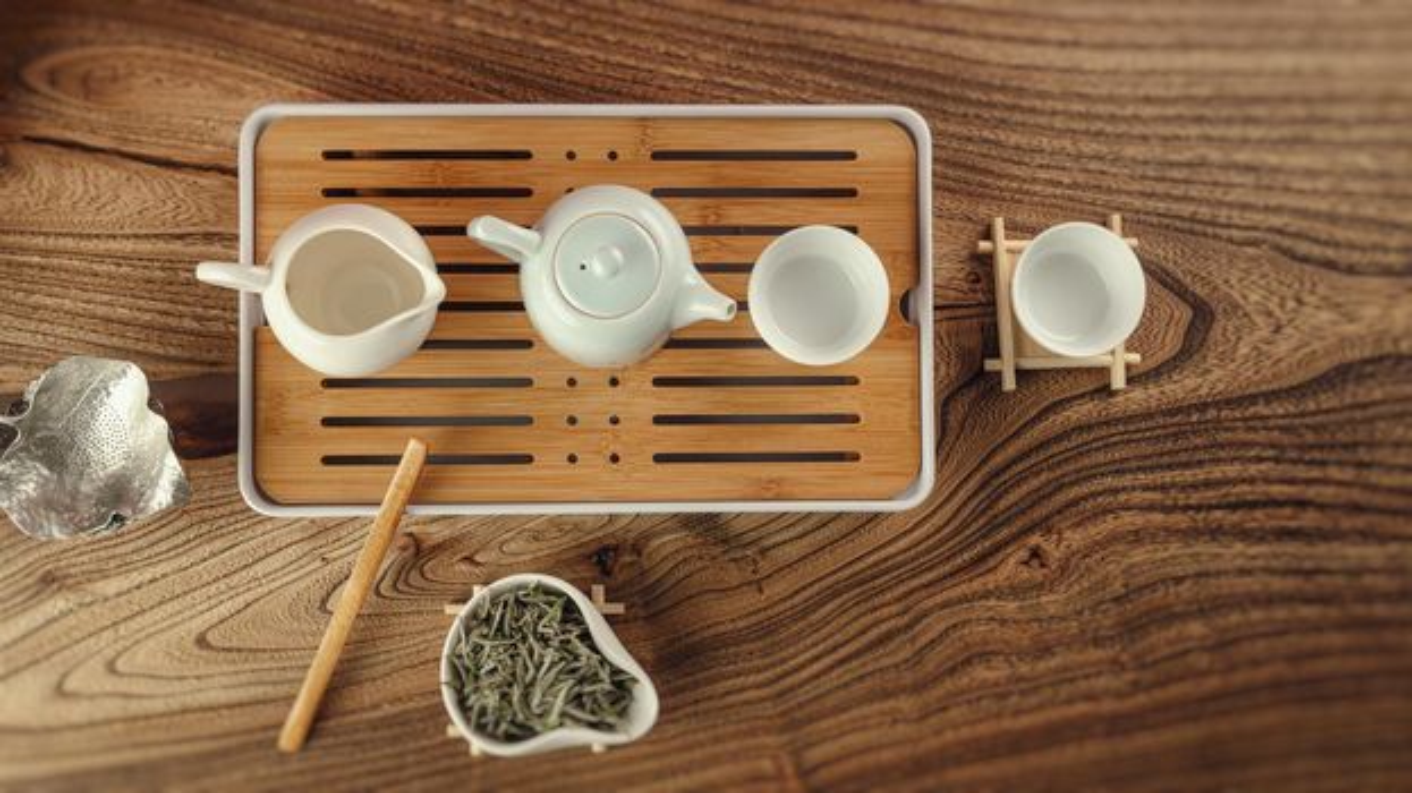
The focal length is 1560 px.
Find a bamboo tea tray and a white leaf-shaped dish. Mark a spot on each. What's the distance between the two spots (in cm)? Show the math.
Bamboo tea tray: at (547, 397), depth ≈ 82.0 cm
White leaf-shaped dish: at (560, 735), depth ≈ 77.6 cm
Offset across the image ≈ 16.8 cm
Depth offset = 82.0 - 77.6 = 4.4 cm
Distance = √(offset across the image² + depth offset²) = √(16.8² + 4.4²) = 17.4 cm
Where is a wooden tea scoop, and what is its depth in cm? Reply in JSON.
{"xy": [352, 597], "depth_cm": 83.6}
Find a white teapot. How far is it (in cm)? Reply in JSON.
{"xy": [606, 275], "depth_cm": 74.5}
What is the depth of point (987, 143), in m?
0.926
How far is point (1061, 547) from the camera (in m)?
0.914
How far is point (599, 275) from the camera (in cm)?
74.7
